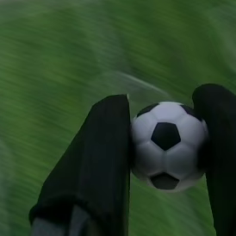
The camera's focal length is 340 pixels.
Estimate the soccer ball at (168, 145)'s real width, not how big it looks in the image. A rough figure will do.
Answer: 2 centimeters
